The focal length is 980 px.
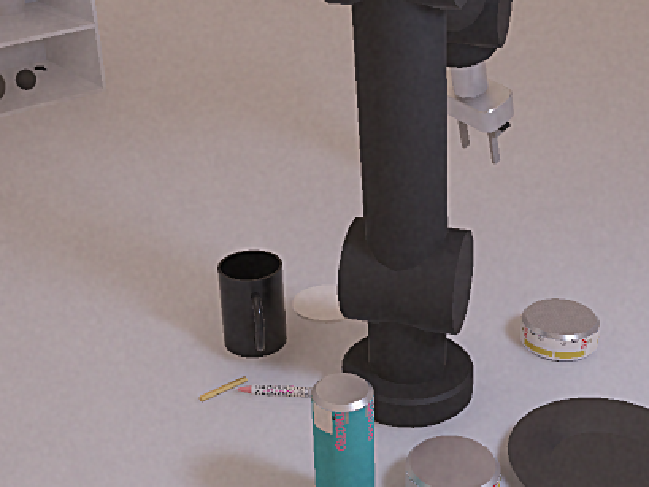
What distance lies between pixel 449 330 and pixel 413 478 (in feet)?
0.495

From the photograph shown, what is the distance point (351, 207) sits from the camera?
1467mm

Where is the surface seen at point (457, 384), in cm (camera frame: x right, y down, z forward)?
(13.4, 14.2, 100.4)

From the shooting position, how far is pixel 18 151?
1717 millimetres

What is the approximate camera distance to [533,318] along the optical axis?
1111 mm

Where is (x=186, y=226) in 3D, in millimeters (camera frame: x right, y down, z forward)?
(-202, -25, 1428)

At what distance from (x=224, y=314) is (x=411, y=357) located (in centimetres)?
23.7

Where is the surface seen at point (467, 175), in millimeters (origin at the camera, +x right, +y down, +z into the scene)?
(225, -108, 1556)

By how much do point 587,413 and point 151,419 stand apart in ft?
1.454

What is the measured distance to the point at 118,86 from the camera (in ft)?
6.656

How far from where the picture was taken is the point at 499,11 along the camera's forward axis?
1107 millimetres

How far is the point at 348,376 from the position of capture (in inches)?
33.49

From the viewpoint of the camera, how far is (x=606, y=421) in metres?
0.987

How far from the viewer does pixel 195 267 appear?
4.314 feet

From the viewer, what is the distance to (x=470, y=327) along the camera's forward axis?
1.162m
